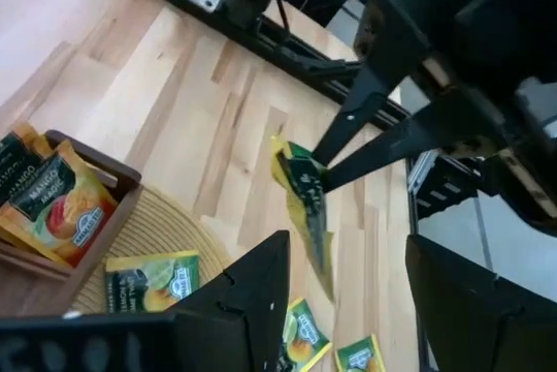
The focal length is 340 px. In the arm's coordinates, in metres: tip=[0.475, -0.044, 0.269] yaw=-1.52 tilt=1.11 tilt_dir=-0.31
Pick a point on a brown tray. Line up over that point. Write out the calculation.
Brown tray: pixel (34, 285)
Going straight down, the gripper lands at: (163, 362)
Error right in the picture ≈ -0.104 m
Error up in the picture ≈ 0.038 m
Picture right, in the arm's axes = (cos(yaw), sin(yaw)) = (cos(-1.52), sin(-1.52)) = (0.051, -0.999)
Picture up, in the arm's axes = (-sin(yaw), cos(yaw)) = (0.999, 0.051)
Move = error right * picture right + error up * picture up = -0.104 * (0.051, -0.999) + 0.038 * (0.999, 0.051) = (0.033, 0.106) m
Goal = tip + move = (0.475, -0.044) + (0.033, 0.106) = (0.508, 0.062) m
Length of the move = sqrt(0.033^2 + 0.106^2) = 0.111 m
Lined up before the move (within 0.02 m)? 0.111 >= 0.02, so no
